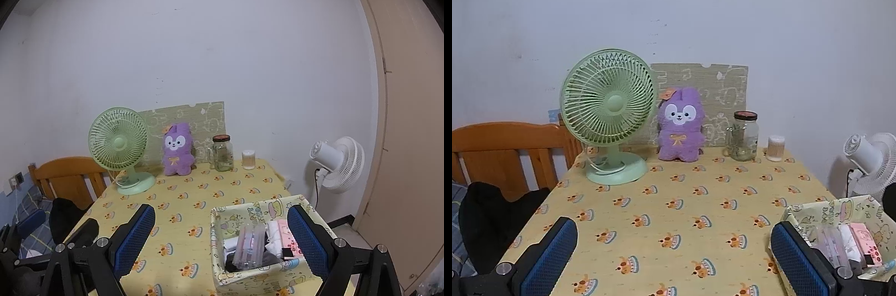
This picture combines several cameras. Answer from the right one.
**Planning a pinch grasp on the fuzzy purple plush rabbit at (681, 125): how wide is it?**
About 0.125 m

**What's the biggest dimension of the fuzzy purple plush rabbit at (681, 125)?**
About 0.220 m

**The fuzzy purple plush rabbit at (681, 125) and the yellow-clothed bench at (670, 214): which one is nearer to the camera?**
The yellow-clothed bench

